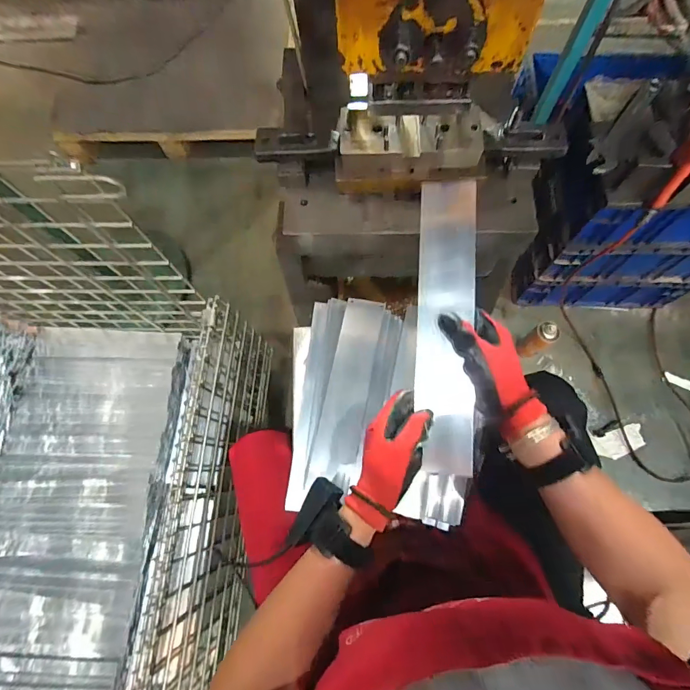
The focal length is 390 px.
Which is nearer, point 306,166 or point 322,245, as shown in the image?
point 306,166

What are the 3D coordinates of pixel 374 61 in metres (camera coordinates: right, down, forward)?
(0.028, -0.263, 0.364)

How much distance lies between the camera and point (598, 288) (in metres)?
1.101

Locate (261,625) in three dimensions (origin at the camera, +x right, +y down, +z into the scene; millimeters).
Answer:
(-72, 243, 337)

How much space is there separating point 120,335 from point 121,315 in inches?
9.69

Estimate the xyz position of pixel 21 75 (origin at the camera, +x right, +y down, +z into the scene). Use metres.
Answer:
(-1.418, -1.186, 1.800)

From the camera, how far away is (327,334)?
25.14 inches

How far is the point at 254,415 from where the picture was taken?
3.229 ft

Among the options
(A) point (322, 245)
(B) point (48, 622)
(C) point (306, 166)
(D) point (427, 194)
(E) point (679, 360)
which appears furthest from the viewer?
(E) point (679, 360)

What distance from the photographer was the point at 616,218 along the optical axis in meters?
0.833

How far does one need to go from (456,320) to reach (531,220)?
0.828ft

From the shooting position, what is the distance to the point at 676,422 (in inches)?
43.03

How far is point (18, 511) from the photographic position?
873 mm

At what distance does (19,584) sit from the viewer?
0.870 metres

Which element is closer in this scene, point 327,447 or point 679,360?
point 327,447

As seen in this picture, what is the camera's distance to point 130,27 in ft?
4.982

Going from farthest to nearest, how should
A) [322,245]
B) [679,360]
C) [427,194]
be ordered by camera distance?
[679,360], [322,245], [427,194]

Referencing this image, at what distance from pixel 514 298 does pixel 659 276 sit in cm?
37.7

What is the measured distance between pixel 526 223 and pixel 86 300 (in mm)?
795

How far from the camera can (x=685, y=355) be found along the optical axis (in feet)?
3.856

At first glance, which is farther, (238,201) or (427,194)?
(238,201)

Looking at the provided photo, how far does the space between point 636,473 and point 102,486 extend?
4.764 feet

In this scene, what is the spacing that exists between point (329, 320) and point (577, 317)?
94.6 cm
